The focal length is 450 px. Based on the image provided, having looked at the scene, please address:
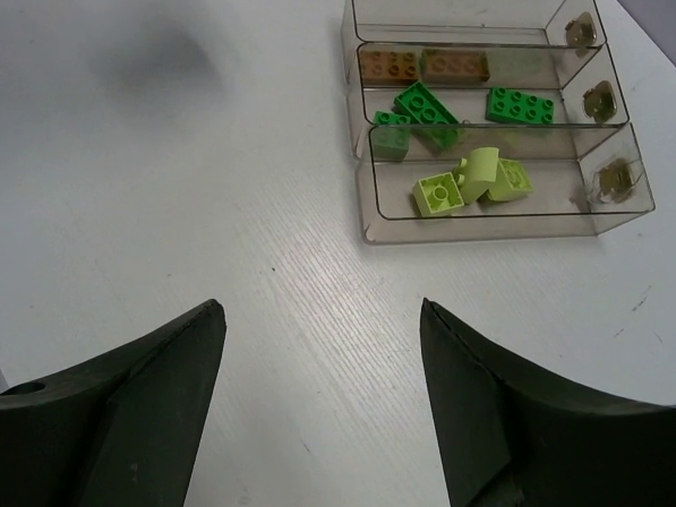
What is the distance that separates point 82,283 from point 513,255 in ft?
1.184

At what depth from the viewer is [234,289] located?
356 mm

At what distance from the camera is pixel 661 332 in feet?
1.287

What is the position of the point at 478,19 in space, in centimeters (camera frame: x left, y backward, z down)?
(-14.5, -45.7, -24.1)

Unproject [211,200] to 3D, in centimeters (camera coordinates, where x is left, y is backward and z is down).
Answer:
(10.7, -37.5, -4.4)

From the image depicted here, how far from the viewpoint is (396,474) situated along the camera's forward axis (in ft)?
1.084

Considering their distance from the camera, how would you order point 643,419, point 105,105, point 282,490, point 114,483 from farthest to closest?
1. point 105,105
2. point 282,490
3. point 114,483
4. point 643,419

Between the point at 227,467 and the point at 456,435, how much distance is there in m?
0.263

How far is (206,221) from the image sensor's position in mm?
370

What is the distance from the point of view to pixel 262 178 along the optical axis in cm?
38.7

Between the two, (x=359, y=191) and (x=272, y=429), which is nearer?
(x=272, y=429)

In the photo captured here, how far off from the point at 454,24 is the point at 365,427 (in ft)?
1.324

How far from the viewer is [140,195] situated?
36.9 cm

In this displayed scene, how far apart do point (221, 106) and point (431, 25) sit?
9.20 inches

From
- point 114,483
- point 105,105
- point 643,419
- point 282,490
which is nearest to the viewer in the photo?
point 643,419

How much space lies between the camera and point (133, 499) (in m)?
0.085

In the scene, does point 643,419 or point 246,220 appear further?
point 246,220

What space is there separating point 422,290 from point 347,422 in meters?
0.124

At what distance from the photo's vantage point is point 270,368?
341mm

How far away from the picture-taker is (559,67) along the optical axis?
0.425 m

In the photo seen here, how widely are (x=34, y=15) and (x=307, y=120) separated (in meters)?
0.266

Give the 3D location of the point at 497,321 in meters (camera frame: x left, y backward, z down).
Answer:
(-0.136, -0.376, 0.059)

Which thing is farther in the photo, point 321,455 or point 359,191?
point 359,191
